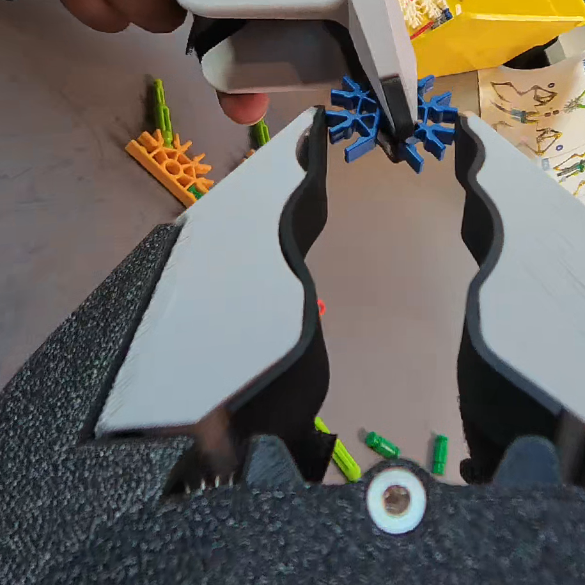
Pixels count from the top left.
### Between the surface at 66,81 and the surface at 165,346, which is nearer the lens?
the surface at 165,346

### Between the surface at 283,228 and the surface at 45,245, which is nearer the lens?
the surface at 283,228

### Between the surface at 375,334 and the surface at 135,514, which is nearer the lens?
the surface at 135,514

### If you measured straight from the surface at 45,245 to the surface at 165,346 with a ruler, what would you get?
approximately 140 mm

### Is the separation between the surface at 516,249 and the camera under 50 mm? True or false?
false

